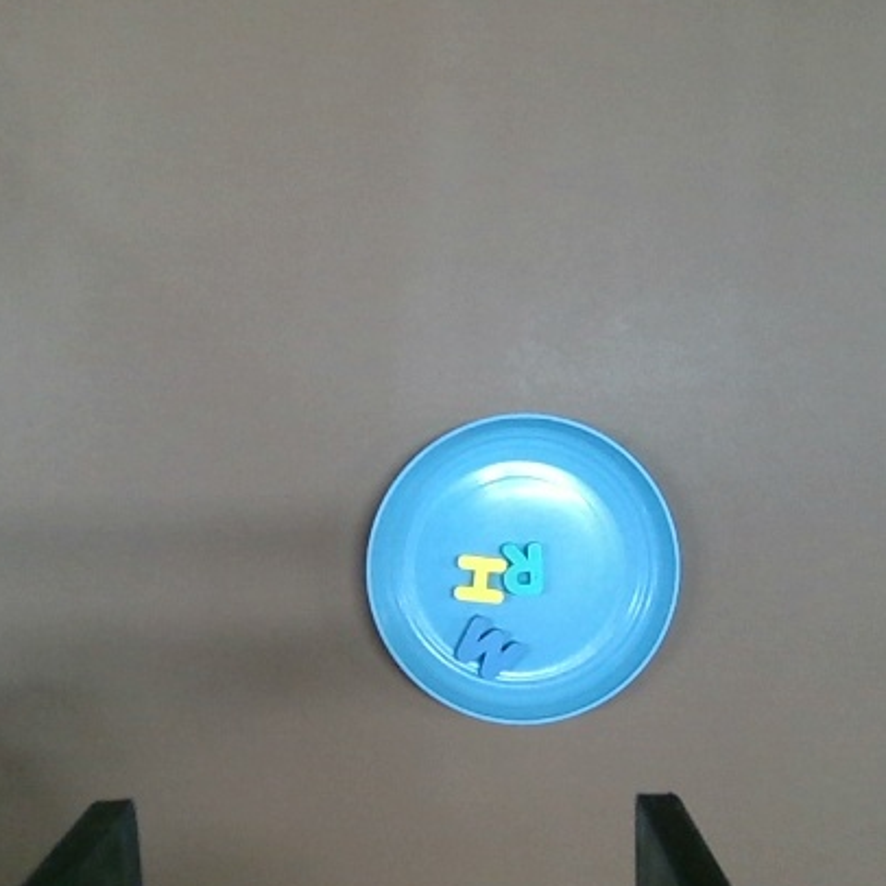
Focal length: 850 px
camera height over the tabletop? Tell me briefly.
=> It's 21.8 inches up.
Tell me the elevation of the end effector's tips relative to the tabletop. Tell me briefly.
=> The drop is 15.5 inches.
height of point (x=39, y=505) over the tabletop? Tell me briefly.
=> It's 0.0 inches up.
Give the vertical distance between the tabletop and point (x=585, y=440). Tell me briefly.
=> Its height is 0.7 inches.
